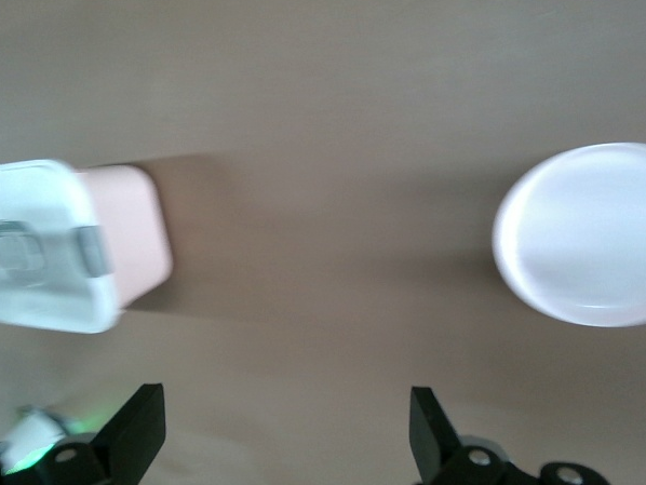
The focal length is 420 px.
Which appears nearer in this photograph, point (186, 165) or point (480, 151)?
point (480, 151)

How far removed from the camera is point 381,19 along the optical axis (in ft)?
1.47

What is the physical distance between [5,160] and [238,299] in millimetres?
556

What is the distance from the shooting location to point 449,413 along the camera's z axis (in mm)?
549

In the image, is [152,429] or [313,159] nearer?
[152,429]

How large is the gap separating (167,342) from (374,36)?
0.60 meters

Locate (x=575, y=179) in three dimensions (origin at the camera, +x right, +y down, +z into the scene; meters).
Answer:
(0.249, -0.062, 0.412)

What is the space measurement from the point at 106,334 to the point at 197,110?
50.0cm

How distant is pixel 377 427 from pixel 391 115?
17.03 inches

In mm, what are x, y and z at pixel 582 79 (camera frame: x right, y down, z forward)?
(243, -153, 391)

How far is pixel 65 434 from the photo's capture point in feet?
3.22

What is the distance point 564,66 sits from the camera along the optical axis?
394 mm

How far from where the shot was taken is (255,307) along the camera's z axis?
0.63 m

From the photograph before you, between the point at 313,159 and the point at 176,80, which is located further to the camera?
the point at 176,80

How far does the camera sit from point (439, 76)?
0.44m

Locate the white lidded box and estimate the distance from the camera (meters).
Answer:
[39,248], 0.563 meters

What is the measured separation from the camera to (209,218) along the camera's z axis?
24.49 inches

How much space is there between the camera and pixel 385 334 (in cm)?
55.5
